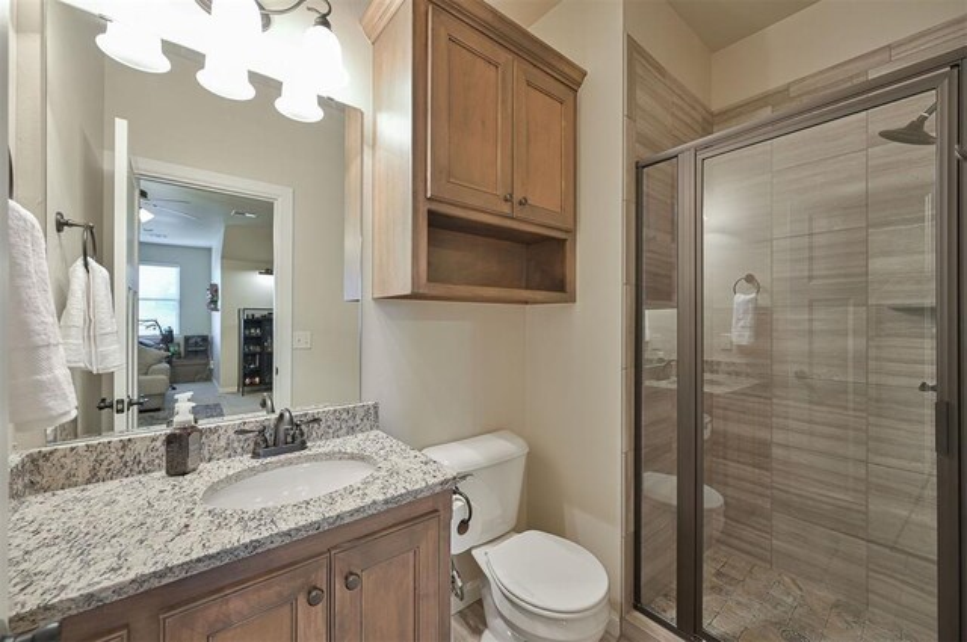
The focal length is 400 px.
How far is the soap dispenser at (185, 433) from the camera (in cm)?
104.9
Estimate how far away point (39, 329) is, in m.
0.679
